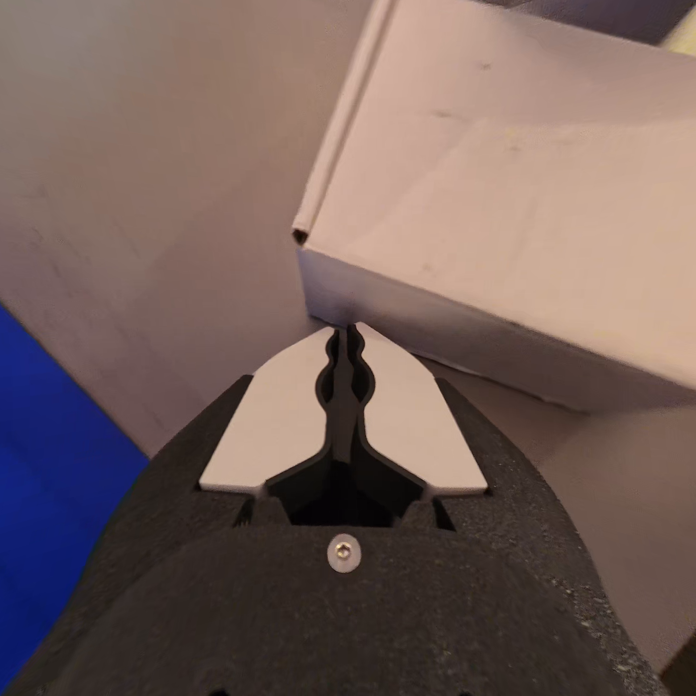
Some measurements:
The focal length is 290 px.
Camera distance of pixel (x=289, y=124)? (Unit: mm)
163 millimeters
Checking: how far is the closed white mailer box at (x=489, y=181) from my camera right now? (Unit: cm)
9.8 centimeters
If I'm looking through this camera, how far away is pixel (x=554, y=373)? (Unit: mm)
113 millimeters
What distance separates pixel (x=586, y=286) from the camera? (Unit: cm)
9.3 centimeters
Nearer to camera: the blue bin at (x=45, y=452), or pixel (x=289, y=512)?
Pixel (x=289, y=512)
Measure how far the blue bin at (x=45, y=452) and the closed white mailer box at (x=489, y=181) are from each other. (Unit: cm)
19.0 centimeters
